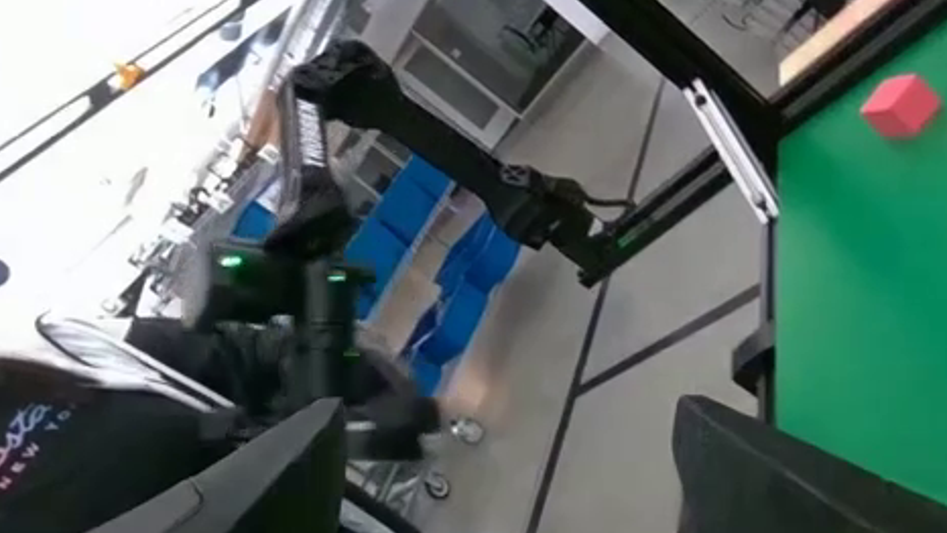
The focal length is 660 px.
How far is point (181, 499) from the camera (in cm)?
6.9
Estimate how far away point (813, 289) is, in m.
0.445
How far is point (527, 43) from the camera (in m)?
4.862
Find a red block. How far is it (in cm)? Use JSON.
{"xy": [903, 104], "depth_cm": 44.6}
